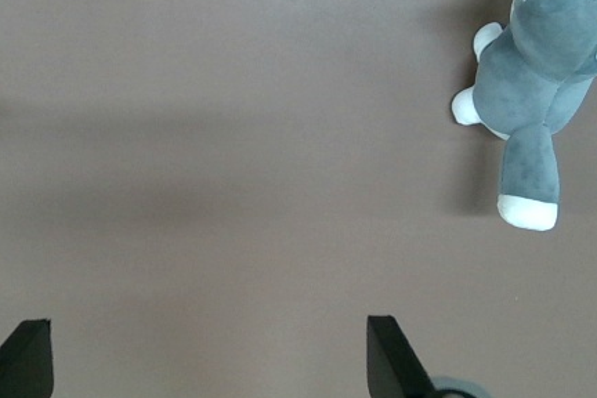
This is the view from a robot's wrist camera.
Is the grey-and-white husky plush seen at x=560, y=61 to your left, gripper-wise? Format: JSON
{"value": false}
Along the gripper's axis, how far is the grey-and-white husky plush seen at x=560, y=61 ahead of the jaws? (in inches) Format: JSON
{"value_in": 12.0}
